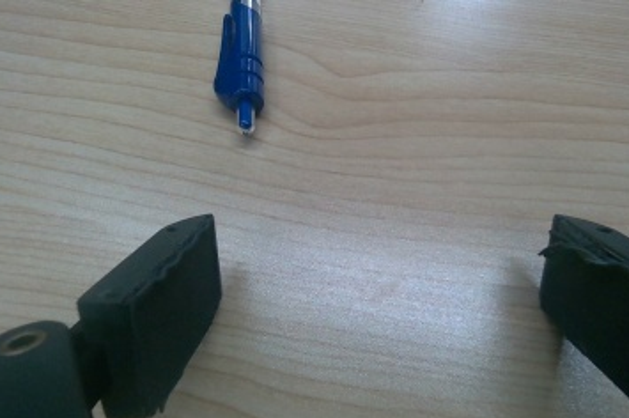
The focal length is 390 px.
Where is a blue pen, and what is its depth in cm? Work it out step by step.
Pixel: (238, 80)
Edges: (218, 67), (263, 67)
Size in the image = 263 - 218 = 45 px
Actual size: about 1.5 cm
Distance = focal length * actual size / size in the image = 390 * 1.5 / 45 = 13.0 cm
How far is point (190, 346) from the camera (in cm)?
7.6
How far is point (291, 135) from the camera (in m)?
0.13
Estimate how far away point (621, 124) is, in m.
0.13
